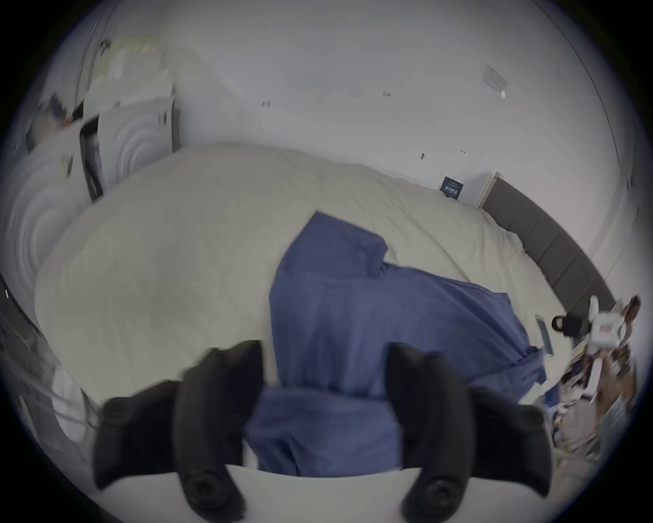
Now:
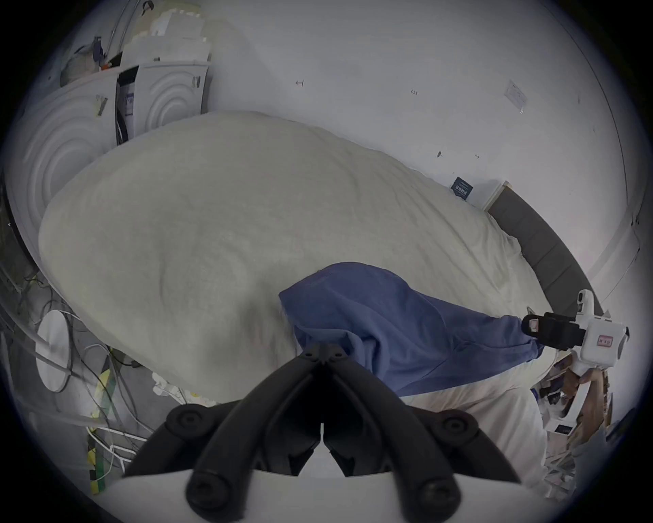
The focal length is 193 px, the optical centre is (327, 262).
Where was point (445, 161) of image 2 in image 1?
[429, 163]
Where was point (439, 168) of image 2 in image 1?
[424, 171]
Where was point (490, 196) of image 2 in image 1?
[482, 191]
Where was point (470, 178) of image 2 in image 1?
[458, 176]
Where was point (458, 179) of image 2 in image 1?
[446, 178]
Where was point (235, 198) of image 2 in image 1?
[184, 274]
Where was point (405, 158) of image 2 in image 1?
[387, 166]
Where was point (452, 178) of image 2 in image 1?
[439, 179]
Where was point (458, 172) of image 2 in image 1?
[445, 172]
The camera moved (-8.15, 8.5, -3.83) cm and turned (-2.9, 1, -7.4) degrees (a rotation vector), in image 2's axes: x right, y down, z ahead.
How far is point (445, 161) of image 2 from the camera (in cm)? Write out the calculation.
Same point in image 1: (429, 163)
Lens distortion: too large to triangulate
Depth by eye ≈ 103.4 cm
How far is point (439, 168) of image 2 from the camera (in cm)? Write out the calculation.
Same point in image 1: (424, 171)
Lens distortion: too large to triangulate
Depth by eye ≈ 107.0 cm
